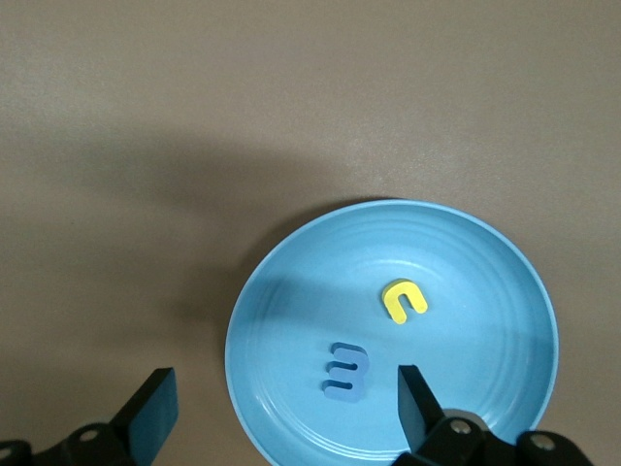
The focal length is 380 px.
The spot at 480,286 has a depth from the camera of 23.0 centimetres.
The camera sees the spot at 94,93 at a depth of 21.9 centimetres.
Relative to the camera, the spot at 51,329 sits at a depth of 24.2 centimetres.
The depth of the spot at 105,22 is 21.3 centimetres.
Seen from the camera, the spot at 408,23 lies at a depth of 21.3 centimetres.
